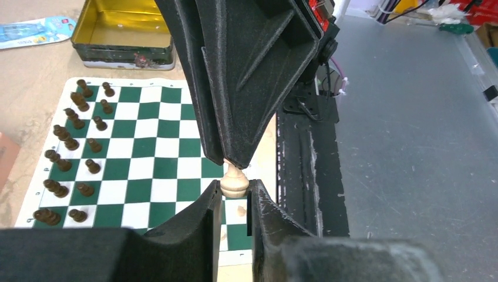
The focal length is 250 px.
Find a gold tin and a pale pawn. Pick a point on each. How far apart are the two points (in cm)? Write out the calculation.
Gold tin: pixel (127, 20), depth ~ 55.0 cm
Pale pawn: pixel (234, 182), depth ~ 12.7 cm
Gap in the image plane ~ 39.4 cm
Depth gap = 55.0 - 12.7 = 42.3 cm
Straight-line distance = sqrt(gap in the image plane**2 + depth gap**2) = sqrt(39.4**2 + 42.3**2) = 57.8 cm
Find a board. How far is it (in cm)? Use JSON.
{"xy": [156, 173], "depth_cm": 39.4}
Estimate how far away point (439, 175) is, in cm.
46.7
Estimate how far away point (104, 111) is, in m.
0.430
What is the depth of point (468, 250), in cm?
40.4
